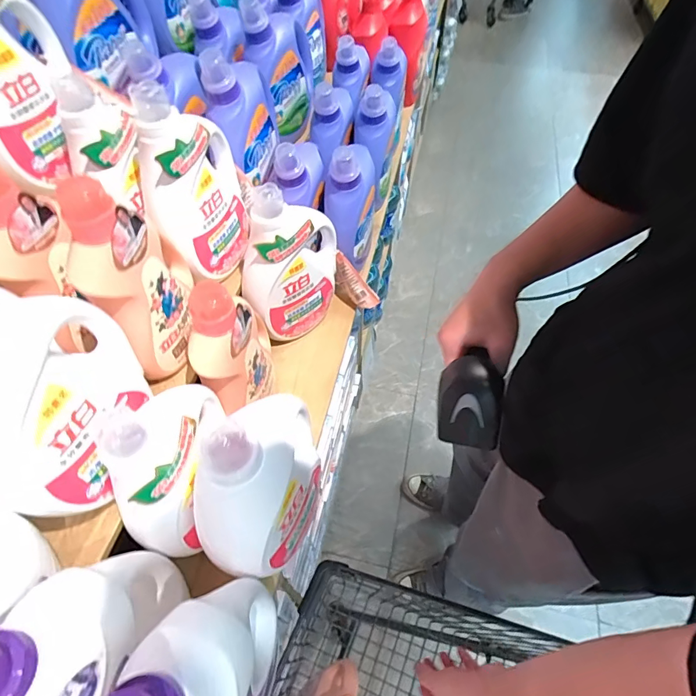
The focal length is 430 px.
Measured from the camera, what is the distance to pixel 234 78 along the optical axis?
741 mm

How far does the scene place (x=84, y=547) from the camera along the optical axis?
21.65 inches

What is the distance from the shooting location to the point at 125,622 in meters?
0.421

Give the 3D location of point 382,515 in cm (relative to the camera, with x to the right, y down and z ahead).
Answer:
(11.9, 58.6, 148.6)

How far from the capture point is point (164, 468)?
0.472 metres

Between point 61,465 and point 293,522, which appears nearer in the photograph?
point 61,465

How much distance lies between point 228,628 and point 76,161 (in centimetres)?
66.8

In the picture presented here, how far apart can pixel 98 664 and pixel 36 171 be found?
681mm

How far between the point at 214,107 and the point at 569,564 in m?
0.875

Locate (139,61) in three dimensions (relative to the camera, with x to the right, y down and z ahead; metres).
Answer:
(-0.355, -0.488, 0.724)

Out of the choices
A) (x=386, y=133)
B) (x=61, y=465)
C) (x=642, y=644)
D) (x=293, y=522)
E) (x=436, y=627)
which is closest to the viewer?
(x=642, y=644)

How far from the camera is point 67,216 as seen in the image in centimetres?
47.5

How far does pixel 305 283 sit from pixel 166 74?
44.9 centimetres

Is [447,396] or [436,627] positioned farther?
[436,627]

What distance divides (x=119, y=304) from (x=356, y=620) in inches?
29.80

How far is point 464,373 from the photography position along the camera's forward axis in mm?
459

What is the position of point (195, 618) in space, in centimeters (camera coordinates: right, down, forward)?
(-13.8, 24.4, 38.4)

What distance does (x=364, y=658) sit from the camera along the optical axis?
84.3cm

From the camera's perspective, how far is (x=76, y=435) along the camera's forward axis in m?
0.464

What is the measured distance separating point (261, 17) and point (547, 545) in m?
1.125

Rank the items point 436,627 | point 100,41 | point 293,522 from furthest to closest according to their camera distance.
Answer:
1. point 436,627
2. point 100,41
3. point 293,522

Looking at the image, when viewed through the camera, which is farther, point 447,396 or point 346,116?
point 346,116

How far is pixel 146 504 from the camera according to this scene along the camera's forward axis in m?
0.478
